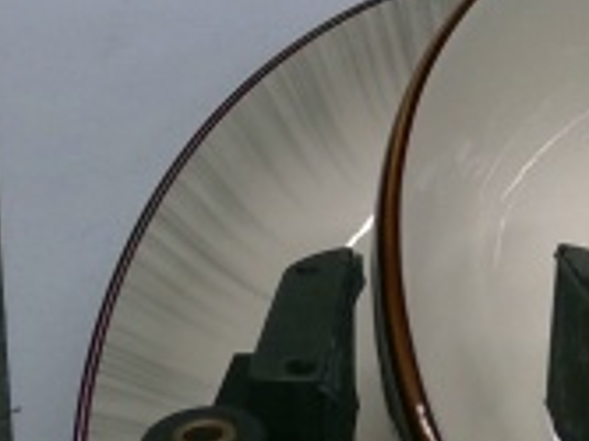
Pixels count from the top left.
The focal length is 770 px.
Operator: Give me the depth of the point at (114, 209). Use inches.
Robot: 6 inches
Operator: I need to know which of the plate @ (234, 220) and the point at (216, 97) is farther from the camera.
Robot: the point at (216, 97)
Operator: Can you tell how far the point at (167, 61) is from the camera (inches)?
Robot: 7 inches
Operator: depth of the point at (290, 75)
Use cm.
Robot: 14 centimeters
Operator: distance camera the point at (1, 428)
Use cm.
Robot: 74 centimeters
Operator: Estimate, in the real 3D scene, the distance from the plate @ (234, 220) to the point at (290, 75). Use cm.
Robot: 3 centimeters
